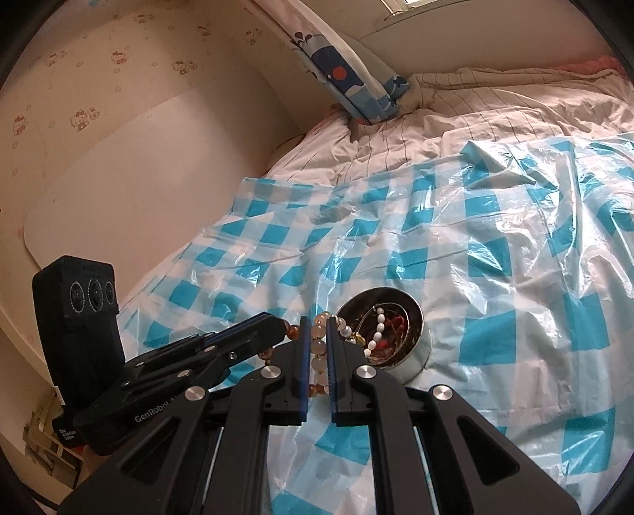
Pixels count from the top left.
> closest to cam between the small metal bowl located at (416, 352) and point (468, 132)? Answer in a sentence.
Of the two, the small metal bowl located at (416, 352) and point (468, 132), the one nearest the camera is the small metal bowl located at (416, 352).
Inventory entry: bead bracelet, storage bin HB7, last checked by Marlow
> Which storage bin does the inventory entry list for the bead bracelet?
HB7
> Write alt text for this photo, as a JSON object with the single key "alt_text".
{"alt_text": "A black two-fingered gripper reaches toward beaded jewelry and a small round container on a shiny checked sheet."}
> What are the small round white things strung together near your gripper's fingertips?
A string of beads
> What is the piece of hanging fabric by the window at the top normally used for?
Covering the window
